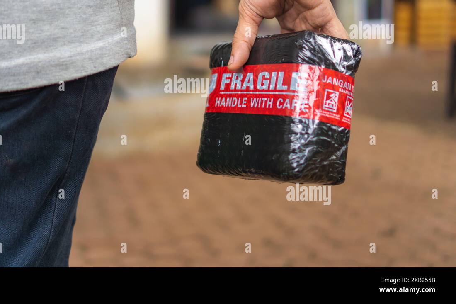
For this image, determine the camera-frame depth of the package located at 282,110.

840 millimetres.

